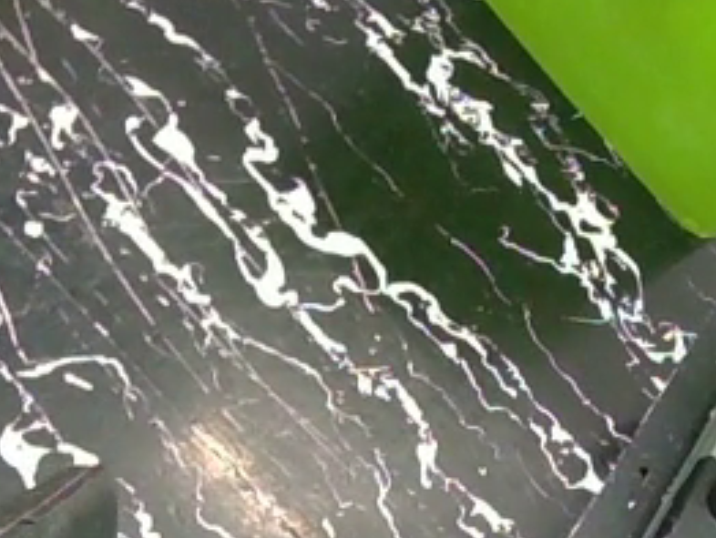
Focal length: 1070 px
distance camera point column 383, row 69
1) 1.154 meters
2) 0.138 meters
3) 0.568 meters
4) 0.280 meters
=> 3) 0.568 meters
Could you estimate how far point column 414, row 77 is from the camera?
1) 0.578 meters
2) 1.027 meters
=> 1) 0.578 meters
In this picture, how far from the camera is point column 127, row 372?
1) 0.418 meters
2) 0.220 meters
3) 0.797 meters
=> 1) 0.418 meters
Along the viewing direction, how far away is point column 706, row 520?
1) 0.533 meters
2) 1.556 meters
3) 0.910 meters
4) 0.312 meters
=> 1) 0.533 meters
Estimate how far from the lens point column 203, row 252 is.
1) 1.662 meters
2) 0.461 meters
3) 0.243 meters
4) 0.875 meters
=> 2) 0.461 meters
Estimate how far from the lens point column 695, row 299 is.
1) 0.614 meters
2) 1.286 meters
3) 0.293 meters
=> 1) 0.614 meters
Please determine how far apart point column 203, row 252 and point column 383, row 69 are.
1) 0.036 meters
2) 0.017 meters
3) 0.165 meters
4) 0.077 meters
=> 3) 0.165 meters
